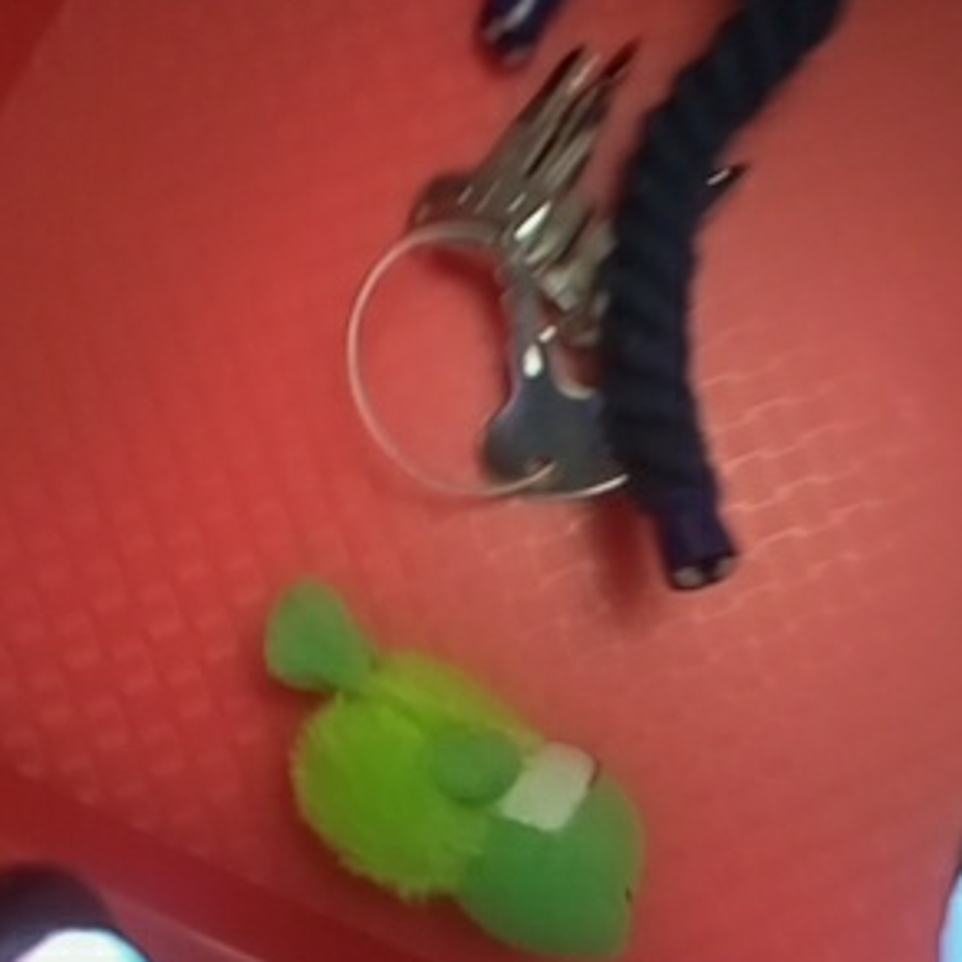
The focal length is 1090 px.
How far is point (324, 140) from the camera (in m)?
0.210
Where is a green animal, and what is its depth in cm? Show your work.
Position in the image: (429, 782)
Opposite edges: (380, 885), (499, 702)
Span in the image = √((499 − 380)² + (885 − 702)²) = 218 px
True span ≈ 3.3 cm
Distance from the camera = focal length × true span ÷ span in the image = 1090 × 3.3 ÷ 218 = 16.5 cm
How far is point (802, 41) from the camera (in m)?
0.198
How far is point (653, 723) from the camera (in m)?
0.202
